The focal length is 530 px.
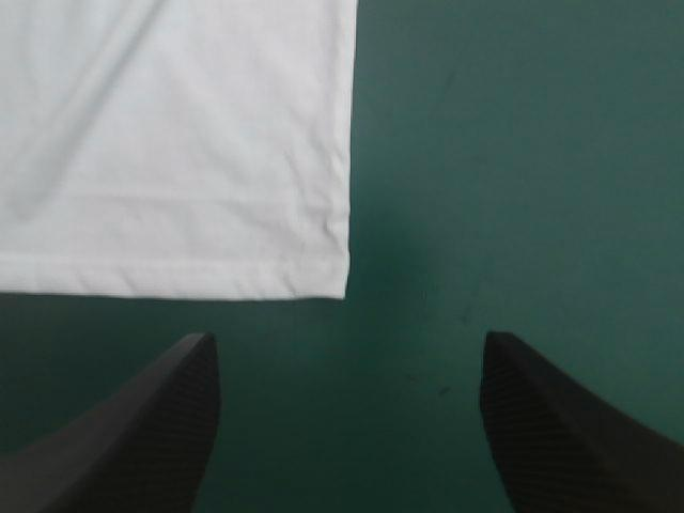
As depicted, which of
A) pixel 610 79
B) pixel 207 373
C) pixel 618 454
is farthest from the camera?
pixel 610 79

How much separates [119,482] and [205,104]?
237mm

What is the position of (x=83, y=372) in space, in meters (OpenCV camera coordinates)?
(-0.140, 0.077, 0.290)

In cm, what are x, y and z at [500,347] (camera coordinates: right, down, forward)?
(3.3, 2.4, 10.8)

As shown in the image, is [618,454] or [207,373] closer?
[618,454]

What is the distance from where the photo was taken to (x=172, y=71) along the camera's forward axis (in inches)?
11.09

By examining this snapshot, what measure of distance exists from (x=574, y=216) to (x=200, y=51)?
0.217 metres

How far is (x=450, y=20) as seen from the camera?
0.279 m

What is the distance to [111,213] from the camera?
28.7 centimetres

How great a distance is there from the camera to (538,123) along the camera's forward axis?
0.282 m

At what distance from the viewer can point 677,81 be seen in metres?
0.279

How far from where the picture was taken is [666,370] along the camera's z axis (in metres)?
0.285

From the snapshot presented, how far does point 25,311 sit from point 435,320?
22.3 centimetres

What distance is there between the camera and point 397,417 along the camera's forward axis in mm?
289

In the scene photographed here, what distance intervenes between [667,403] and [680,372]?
0.059 ft

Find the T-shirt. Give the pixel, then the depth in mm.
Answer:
[160, 139], 284 mm

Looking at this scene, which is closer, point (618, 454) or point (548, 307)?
point (618, 454)

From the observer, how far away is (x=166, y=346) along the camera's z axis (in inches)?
11.43
